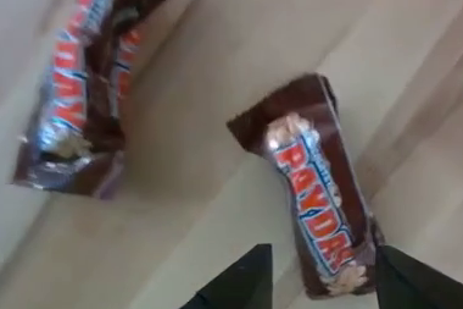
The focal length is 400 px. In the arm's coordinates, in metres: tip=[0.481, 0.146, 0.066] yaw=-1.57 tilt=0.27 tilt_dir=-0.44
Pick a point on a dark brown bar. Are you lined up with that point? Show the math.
Dark brown bar: at (311, 177)
Spot straight below the gripper: (305, 233)
Error right in the image ≈ 0.002 m
Error up in the image ≈ 0.021 m
Image right, in the arm's axes = (cos(yaw), sin(yaw)) = (cos(-1.57), sin(-1.57)) = (0.001, -1.000)
Image up, in the arm's axes = (-sin(yaw), cos(yaw)) = (1.000, 0.001)
Move = error right · image right + error up · image up = 0.002 · (0.001, -1.000) + 0.021 · (1.000, 0.001) = (0.021, -0.002) m
Target = tip + move = (0.481, 0.146) + (0.021, -0.002) = (0.502, 0.144) m
Length of the move = √(0.021² + (-0.002)²) = 0.021 m
Lined up (within 0.02 m)? 0.021 ≥ 0.02, so no
